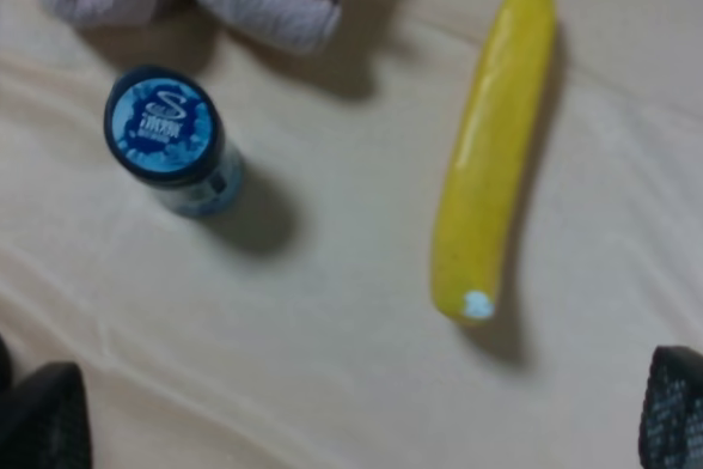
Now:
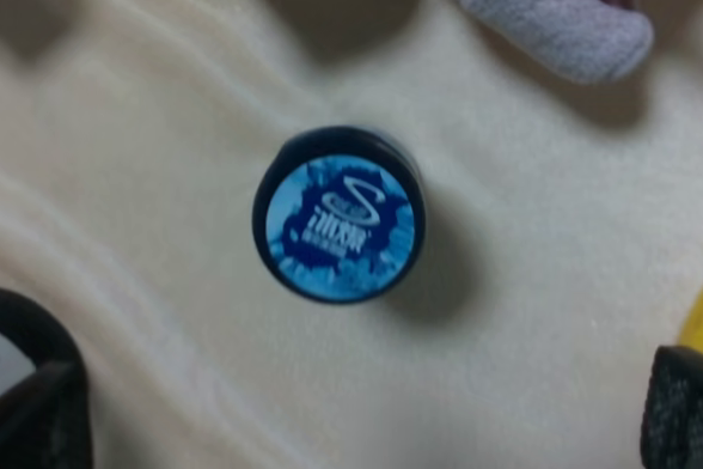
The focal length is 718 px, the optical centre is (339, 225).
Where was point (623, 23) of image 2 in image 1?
[317, 1]
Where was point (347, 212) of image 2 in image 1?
[164, 113]
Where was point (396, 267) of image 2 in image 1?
[203, 144]
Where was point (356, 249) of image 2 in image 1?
[175, 136]
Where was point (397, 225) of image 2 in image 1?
[197, 117]
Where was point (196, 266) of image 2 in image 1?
[86, 251]
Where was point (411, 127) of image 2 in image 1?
[225, 123]
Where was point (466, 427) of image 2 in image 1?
[310, 325]
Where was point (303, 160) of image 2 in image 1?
[129, 85]
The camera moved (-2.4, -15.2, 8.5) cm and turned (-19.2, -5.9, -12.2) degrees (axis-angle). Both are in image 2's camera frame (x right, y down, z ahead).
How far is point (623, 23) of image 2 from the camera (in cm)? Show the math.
Same point in image 1: (317, 1)
Lens distortion: small
With the camera's turn undone = (317, 1) rotated by (19.2, 5.9, 12.2) degrees = (480, -298)
Parallax in y = -298 − 23 = -321 px
Pixels from centre = -298 − 225 = -523 px
Depth = (focal length × move down − pixels from centre × move ahead) / parallax = (718 × (-15.2) − (-523) × 8.5) / (-321) = (-10913.6 − (-4445.5)) / (-321) = -6468.1 / (-321) = 20.1 cm
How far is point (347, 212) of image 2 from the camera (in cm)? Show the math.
Same point in image 1: (164, 113)
Lens distortion: small
With the camera's turn undone = (164, 113) rotated by (19.2, 5.9, 12.2) degrees = (282, -183)
Parallax in y = -183 − 212 = -395 px
Pixels from centre = -183 − 225 = -408 px
Depth = (focal length × move down − pixels from centre × move ahead) / parallax = (718 × (-15.2) − (-408) × 8.5) / (-395) = (-10913.6 − (-3468)) / (-395) = -7445.6 / (-395) = 18.8 cm
